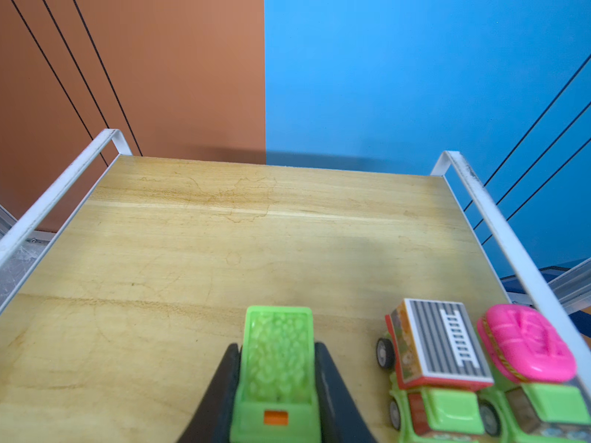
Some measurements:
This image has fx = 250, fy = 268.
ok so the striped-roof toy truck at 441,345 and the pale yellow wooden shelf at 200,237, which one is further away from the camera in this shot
pale yellow wooden shelf

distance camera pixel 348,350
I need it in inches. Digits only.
5.3

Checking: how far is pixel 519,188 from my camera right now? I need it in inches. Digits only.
15.2

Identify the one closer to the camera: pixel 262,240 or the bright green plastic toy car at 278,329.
bright green plastic toy car at 278,329

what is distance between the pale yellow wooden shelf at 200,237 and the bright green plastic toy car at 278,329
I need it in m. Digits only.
0.102

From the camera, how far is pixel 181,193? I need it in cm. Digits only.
19.1

